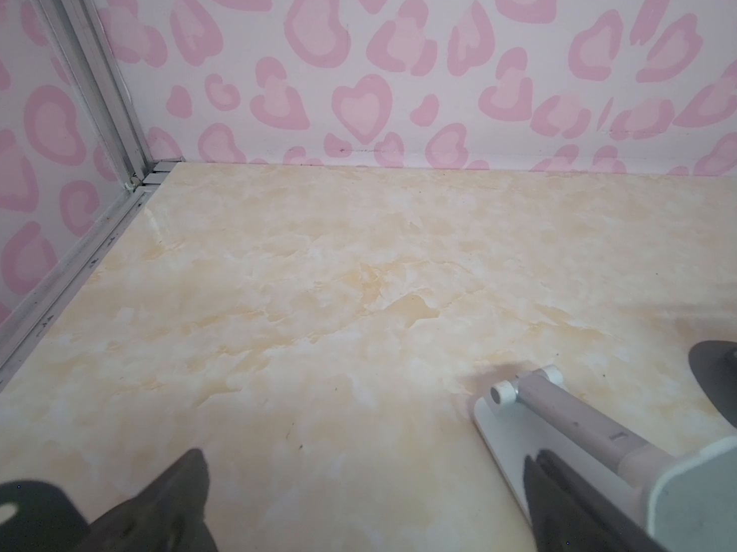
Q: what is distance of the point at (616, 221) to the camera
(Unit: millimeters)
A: 362 mm
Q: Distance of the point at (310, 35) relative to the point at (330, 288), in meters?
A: 0.273 m
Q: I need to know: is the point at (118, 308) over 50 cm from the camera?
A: no
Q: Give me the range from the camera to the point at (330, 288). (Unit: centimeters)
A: 27.8 cm
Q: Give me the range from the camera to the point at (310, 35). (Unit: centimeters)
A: 36.7 cm
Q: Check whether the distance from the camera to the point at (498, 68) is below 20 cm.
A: no
